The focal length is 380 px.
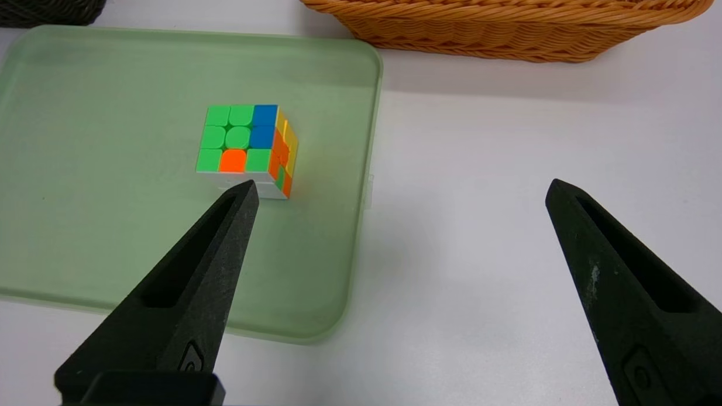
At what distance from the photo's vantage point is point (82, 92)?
0.382 metres

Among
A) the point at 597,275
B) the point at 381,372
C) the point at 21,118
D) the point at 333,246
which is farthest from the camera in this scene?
the point at 21,118

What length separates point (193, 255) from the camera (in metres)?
0.086

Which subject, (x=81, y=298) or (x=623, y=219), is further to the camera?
(x=81, y=298)

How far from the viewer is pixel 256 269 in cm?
30.6

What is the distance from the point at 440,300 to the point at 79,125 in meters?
0.373

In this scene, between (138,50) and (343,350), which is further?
(138,50)

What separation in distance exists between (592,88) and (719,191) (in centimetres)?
12.7

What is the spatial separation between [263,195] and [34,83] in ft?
0.935

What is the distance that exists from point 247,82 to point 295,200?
0.132 m

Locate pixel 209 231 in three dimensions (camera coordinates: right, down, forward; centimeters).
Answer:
(-3.7, 0.7, 9.3)

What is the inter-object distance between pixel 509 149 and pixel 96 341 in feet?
1.034

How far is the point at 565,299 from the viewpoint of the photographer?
276 millimetres

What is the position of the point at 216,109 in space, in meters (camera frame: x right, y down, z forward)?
(-0.110, -0.071, 0.291)

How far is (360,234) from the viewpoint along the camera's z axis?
30.8 cm

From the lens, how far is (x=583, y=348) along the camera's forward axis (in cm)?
26.4

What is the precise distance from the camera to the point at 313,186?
12.79 inches

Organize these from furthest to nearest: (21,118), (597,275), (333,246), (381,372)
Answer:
(21,118)
(333,246)
(381,372)
(597,275)

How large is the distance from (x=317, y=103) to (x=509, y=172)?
180 mm

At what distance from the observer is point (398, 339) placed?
27.9cm

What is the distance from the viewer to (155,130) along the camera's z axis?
14.12 inches

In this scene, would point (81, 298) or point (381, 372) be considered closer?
point (381, 372)

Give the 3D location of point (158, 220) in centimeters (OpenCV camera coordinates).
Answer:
(-17.4, 1.5, 32.8)
